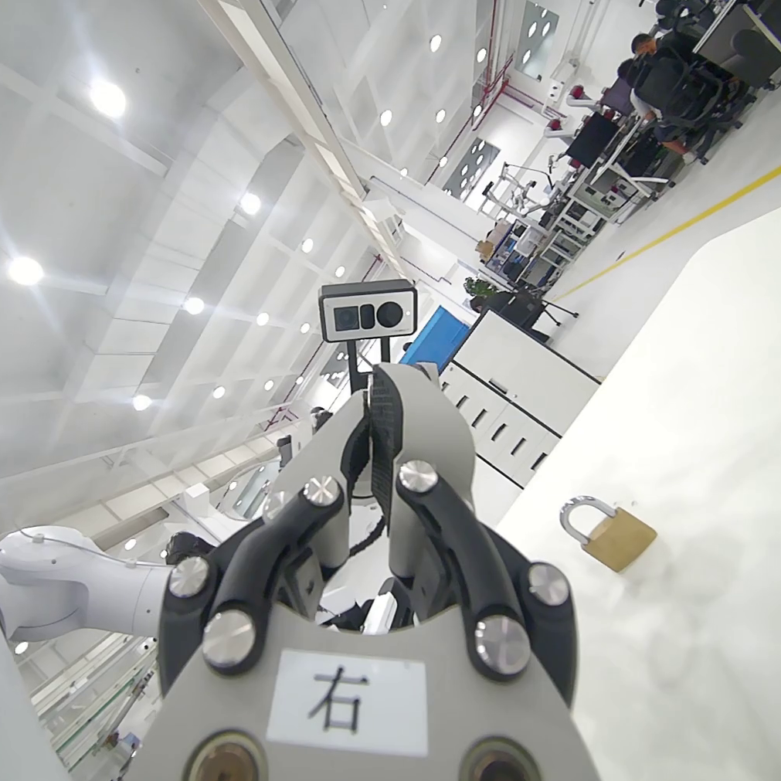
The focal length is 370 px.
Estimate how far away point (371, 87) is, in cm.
461.9
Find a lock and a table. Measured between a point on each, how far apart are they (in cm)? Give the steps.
Lock: at (620, 542), depth ≈ 27.4 cm
Table: at (741, 348), depth ≈ 29.2 cm
Difference in the image plane ≈ 19.4 cm
Depth difference = 29.2 - 27.4 = 1.8 cm
Straight-line distance = √(difference in the image plane² + depth difference²) = √(19.4² + 1.8²) = 19.5 cm
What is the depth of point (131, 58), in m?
2.745
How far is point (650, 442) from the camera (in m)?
0.341
